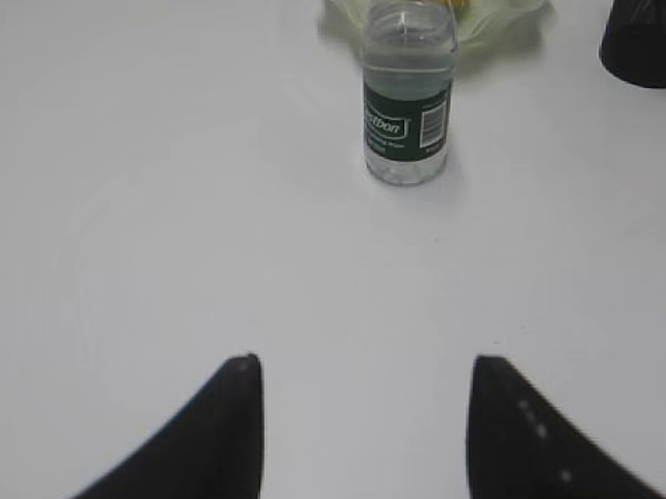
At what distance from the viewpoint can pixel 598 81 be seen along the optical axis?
0.544 meters

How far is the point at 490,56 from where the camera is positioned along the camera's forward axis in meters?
0.570

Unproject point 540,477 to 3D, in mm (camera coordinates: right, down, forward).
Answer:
(24, 26, 81)

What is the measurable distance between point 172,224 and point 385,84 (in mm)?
170

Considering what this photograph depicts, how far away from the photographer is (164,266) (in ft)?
1.451

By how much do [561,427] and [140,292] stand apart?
36.8 centimetres

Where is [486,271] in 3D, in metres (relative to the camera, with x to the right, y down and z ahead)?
(0.096, 0.014, 0.429)

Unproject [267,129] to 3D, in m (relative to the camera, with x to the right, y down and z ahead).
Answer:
(-0.050, -0.092, 0.523)

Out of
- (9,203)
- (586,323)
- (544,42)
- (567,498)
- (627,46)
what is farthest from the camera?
(544,42)

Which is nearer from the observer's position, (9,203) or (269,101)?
(9,203)

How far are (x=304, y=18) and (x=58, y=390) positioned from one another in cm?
38.6

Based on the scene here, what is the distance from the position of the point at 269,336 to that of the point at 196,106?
0.225m

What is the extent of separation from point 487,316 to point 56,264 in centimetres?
27.2

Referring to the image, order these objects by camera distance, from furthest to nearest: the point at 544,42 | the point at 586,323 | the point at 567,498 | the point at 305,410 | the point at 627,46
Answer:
the point at 544,42
the point at 627,46
the point at 586,323
the point at 305,410
the point at 567,498

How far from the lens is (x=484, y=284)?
42.3 cm

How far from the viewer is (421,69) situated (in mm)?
406

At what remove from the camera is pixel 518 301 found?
41.4 centimetres

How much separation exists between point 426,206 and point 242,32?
0.846ft

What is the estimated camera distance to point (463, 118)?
1.716 feet

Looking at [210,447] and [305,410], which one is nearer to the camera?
[210,447]

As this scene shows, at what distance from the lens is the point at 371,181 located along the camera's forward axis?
0.483 meters

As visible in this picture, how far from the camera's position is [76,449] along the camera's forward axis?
0.367 metres

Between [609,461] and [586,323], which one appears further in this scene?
[586,323]
